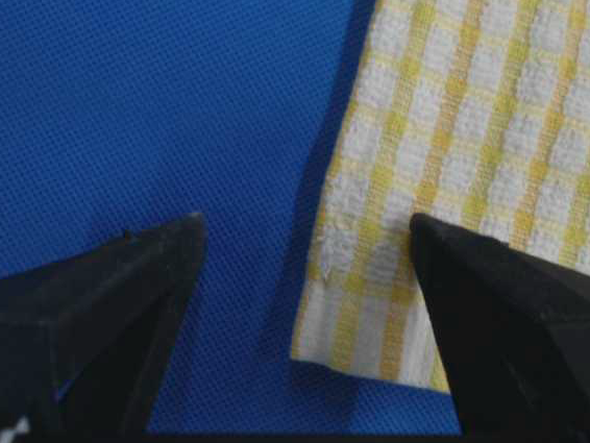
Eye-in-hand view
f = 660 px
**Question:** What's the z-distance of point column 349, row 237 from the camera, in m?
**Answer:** 0.157 metres

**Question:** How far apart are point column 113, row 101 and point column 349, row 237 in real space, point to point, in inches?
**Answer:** 2.6 inches

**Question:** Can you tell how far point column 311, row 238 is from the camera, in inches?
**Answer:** 6.4 inches

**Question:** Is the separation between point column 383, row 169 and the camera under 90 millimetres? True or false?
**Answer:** False

